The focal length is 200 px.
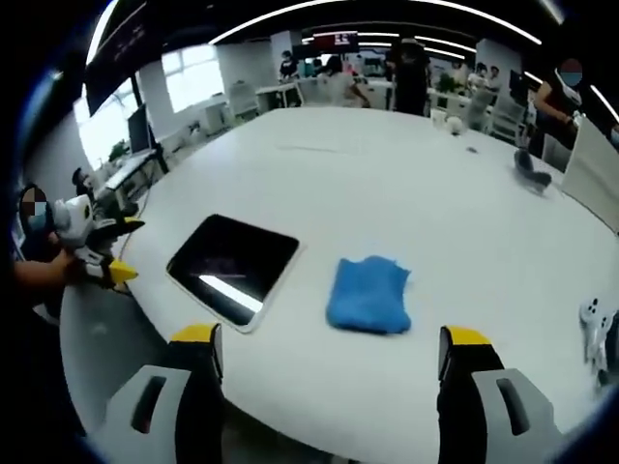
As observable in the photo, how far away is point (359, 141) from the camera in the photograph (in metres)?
0.59

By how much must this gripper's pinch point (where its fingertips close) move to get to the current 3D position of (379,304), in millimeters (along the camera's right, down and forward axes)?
(54, 22, 86)

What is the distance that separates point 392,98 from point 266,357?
2900 mm

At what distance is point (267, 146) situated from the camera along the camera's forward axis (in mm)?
637

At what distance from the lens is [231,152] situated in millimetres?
657

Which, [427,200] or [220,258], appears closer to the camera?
[220,258]

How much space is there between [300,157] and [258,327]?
0.46m

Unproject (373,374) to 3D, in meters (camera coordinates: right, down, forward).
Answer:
(0.057, 0.150, 0.179)

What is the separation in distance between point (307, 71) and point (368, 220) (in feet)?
14.40

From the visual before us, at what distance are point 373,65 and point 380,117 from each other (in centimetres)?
391.8

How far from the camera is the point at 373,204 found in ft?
1.21

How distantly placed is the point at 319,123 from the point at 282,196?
545mm

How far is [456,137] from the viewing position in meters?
0.63

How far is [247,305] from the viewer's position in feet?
0.80

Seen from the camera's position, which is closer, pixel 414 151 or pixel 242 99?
pixel 414 151

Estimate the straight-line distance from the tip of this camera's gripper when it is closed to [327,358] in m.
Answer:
0.11

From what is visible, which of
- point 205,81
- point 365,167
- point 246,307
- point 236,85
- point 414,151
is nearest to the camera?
point 246,307

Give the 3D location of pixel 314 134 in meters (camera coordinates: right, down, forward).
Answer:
(-0.024, -0.361, 0.667)

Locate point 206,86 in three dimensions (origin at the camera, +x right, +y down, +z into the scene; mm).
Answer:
(-2963, -3852, 3562)

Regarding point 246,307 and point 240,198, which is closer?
point 246,307

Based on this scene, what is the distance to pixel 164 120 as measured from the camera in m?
3.12

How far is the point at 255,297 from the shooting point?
0.830ft

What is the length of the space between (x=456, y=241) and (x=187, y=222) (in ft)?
1.78

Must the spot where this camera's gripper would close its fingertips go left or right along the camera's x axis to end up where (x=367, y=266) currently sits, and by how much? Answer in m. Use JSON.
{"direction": "right", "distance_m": 0.047}

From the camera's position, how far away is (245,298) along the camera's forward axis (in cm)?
25.3

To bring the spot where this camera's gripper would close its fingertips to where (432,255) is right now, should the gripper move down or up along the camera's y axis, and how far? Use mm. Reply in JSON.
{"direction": "up", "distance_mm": 25}

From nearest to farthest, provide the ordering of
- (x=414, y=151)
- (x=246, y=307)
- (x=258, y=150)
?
(x=246, y=307) → (x=414, y=151) → (x=258, y=150)
